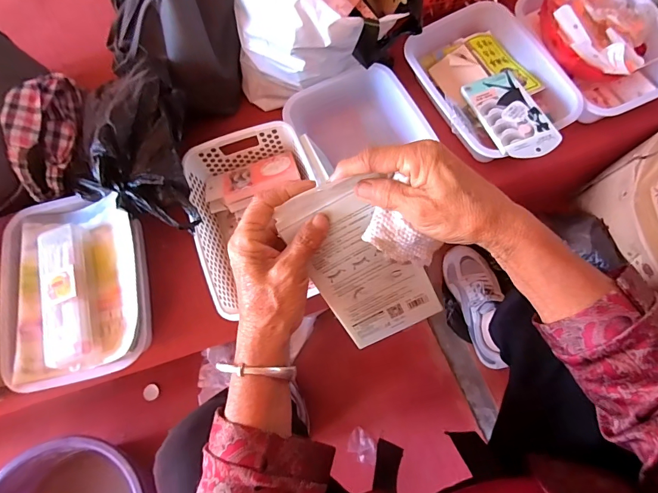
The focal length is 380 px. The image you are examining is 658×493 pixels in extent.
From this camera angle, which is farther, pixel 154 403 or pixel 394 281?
pixel 154 403

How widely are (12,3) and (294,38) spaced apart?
792 millimetres

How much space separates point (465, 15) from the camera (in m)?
0.701

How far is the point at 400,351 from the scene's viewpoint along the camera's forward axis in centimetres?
76.5

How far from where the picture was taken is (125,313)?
577 millimetres

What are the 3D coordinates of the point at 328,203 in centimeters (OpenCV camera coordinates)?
(0.0, -3.4, 29.4)

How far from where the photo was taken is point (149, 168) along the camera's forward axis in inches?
22.55

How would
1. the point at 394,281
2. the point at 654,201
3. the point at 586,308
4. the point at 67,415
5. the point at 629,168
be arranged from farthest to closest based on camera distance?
the point at 67,415 → the point at 629,168 → the point at 654,201 → the point at 394,281 → the point at 586,308

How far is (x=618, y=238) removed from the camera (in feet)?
2.073

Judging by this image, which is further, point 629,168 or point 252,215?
point 629,168

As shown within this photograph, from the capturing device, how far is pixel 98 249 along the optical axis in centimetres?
63.2

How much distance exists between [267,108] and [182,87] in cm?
15.9

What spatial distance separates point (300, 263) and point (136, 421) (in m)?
0.704

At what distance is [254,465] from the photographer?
0.861 ft

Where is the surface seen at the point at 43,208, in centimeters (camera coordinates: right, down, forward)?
(-47.4, -6.3, 66.3)

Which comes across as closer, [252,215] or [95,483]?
[252,215]

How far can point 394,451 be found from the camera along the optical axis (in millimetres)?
425

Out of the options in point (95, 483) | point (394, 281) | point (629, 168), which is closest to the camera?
point (394, 281)

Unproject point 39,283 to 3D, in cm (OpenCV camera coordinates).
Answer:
(-43.5, 5.6, 59.9)

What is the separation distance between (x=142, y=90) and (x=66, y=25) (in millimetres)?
510

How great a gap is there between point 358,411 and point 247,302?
54.9 cm

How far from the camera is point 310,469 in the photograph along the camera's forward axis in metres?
0.291

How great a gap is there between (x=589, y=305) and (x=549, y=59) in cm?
57.4
